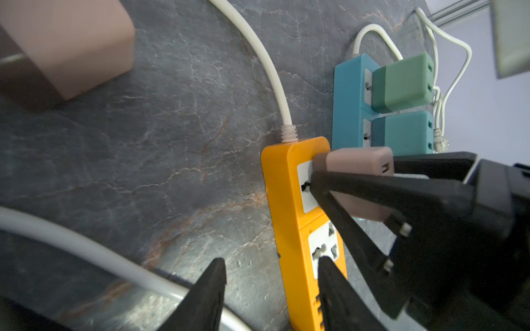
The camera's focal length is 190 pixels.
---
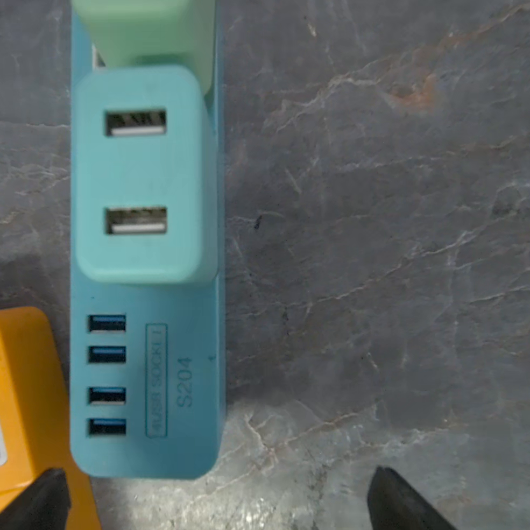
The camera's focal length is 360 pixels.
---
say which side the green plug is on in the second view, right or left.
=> Left
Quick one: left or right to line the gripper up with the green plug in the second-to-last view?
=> Right
